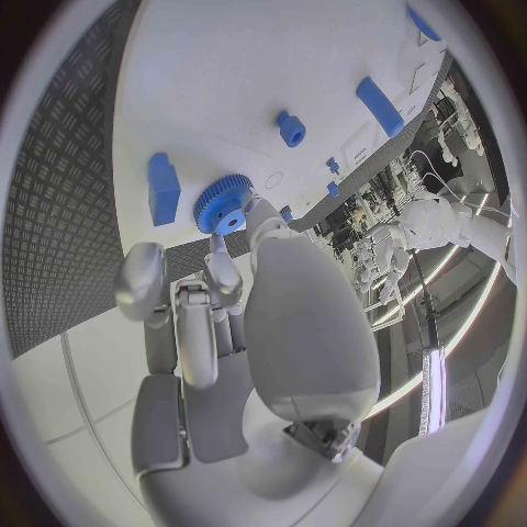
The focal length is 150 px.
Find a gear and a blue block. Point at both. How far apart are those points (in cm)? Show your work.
Gear: pixel (225, 206), depth ≈ 11.6 cm
Blue block: pixel (164, 188), depth ≈ 5.4 cm
Offset across the image ≈ 1.8 cm
Depth offset = 11.6 − 5.4 = 6.2 cm
Total distance = √(offset across the image² + depth offset²) = √(1.8² + 6.2²) = 6.5 cm
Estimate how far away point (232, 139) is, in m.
0.074
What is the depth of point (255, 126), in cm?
7.3
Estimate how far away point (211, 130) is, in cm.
6.2
